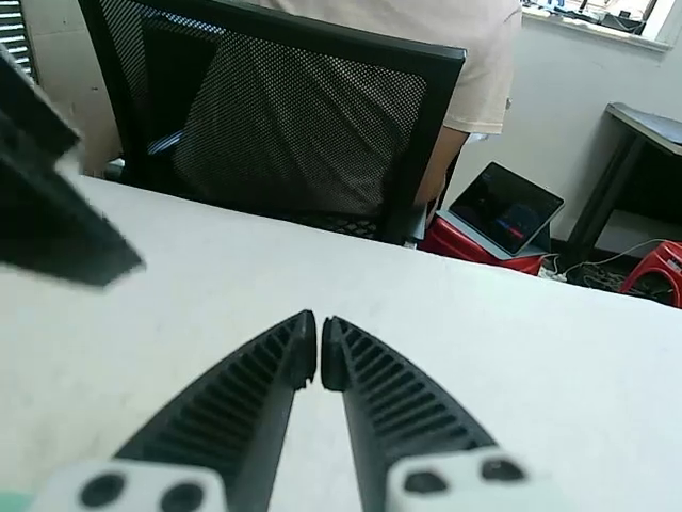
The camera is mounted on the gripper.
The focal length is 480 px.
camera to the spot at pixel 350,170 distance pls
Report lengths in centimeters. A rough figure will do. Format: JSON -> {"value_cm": 65}
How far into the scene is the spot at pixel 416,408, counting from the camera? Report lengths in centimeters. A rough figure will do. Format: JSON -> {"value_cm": 9}
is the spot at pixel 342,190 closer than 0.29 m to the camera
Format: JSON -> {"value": false}
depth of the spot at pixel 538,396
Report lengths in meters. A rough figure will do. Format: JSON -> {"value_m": 0.37}
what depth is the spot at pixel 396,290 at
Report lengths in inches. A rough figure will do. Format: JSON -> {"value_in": 18}
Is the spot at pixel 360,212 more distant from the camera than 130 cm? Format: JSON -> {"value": false}
